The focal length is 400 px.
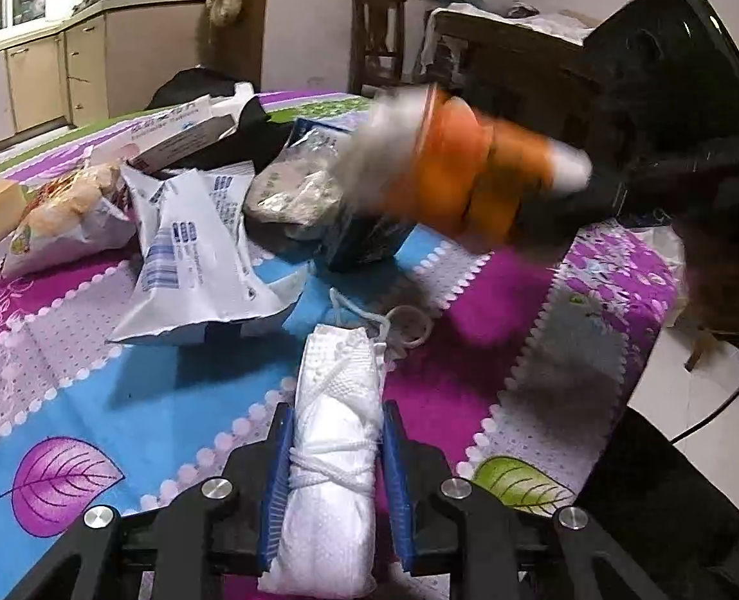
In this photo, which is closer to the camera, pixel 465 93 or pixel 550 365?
pixel 550 365

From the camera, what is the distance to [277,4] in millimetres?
1220

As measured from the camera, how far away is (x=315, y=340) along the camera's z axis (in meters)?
0.127

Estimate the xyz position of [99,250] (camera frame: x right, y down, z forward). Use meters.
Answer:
(-0.150, -0.029, 0.182)

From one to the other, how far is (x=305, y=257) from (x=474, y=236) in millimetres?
101

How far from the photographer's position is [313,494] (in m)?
0.088

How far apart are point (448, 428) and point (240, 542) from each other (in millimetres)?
98

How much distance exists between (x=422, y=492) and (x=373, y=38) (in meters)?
2.055

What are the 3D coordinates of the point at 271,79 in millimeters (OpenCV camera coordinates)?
(-390, -930, 1431)

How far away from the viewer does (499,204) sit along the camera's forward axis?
0.131m

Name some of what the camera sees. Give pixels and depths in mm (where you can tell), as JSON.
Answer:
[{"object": "clear bag", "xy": [300, 189]}, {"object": "snack bag", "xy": [74, 221], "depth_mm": 165}, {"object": "flowered tablecloth", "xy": [68, 388], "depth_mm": 122}, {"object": "torn white wrapper", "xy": [197, 260], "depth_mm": 146}]

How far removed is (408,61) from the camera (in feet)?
6.156

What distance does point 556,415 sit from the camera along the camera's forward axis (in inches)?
6.07

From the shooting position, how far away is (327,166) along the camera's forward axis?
0.220 metres

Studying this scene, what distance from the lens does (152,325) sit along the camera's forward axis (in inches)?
4.82

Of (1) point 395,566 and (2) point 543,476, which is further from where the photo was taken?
(2) point 543,476

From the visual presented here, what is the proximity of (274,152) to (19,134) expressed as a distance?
9.969 ft

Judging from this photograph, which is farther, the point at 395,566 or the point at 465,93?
the point at 465,93
